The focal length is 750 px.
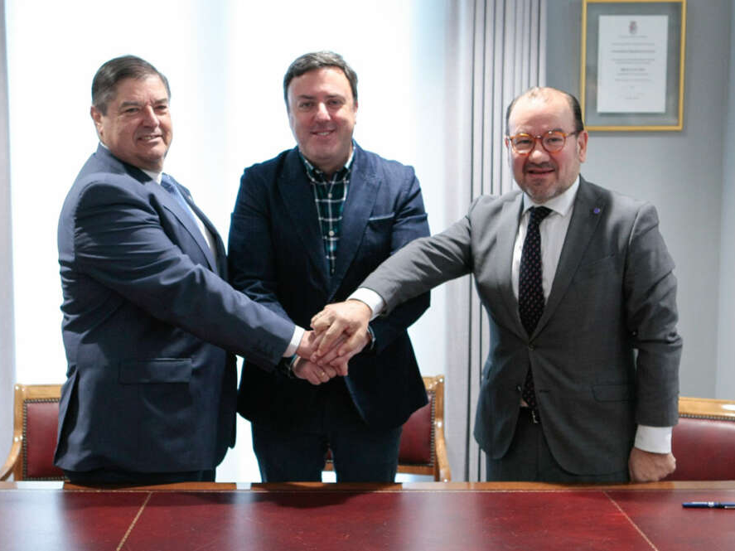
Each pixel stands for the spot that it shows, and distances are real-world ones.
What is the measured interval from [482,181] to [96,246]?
6.61 feet

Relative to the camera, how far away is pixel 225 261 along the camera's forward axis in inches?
85.2

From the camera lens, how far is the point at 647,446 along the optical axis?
1.84 meters

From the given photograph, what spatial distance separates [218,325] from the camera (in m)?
1.84

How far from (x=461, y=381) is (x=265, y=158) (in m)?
1.40

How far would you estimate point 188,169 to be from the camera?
3.56 meters

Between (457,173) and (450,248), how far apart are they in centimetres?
142

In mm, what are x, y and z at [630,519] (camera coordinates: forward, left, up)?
(1485, -518, -481)

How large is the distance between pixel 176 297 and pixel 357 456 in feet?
2.24

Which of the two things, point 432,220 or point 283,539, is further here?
point 432,220

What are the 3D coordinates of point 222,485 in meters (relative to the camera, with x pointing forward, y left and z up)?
(1.68, 0.33, -0.47)

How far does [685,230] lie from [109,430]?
9.22 feet

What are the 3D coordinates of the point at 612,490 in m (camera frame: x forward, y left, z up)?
(1.67, -0.54, -0.48)

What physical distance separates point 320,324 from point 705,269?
234cm

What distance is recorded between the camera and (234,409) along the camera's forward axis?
80.2 inches

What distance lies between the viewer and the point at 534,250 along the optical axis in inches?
76.3

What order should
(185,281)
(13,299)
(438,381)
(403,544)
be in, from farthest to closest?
(13,299), (438,381), (185,281), (403,544)

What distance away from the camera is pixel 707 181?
11.5 ft

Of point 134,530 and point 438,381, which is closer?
point 134,530

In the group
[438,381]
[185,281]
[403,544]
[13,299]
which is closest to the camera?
[403,544]

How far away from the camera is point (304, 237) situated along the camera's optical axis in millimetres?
2061

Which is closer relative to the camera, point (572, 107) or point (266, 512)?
point (266, 512)

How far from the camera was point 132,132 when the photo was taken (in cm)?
196
